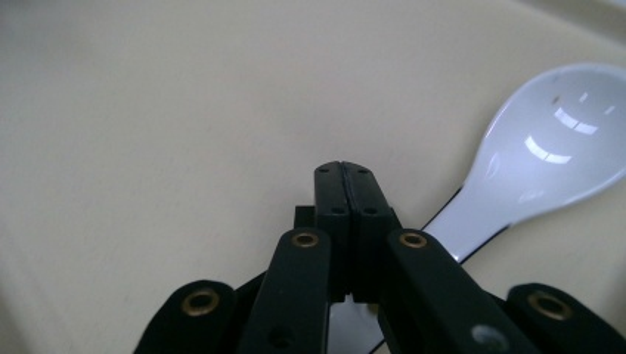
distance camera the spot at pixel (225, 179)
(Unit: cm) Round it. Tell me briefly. Relative to the camera, the spot at pixel (225, 179) sits at a depth of 13 cm.
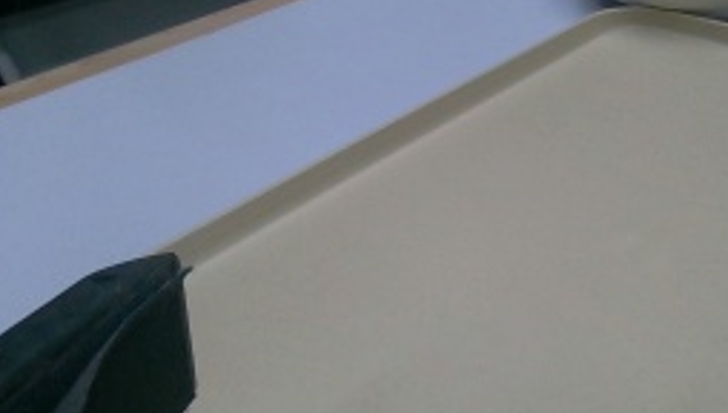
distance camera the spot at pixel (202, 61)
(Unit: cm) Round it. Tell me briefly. Relative to the camera, the spot at pixel (202, 61) sits at a depth of 43 cm.
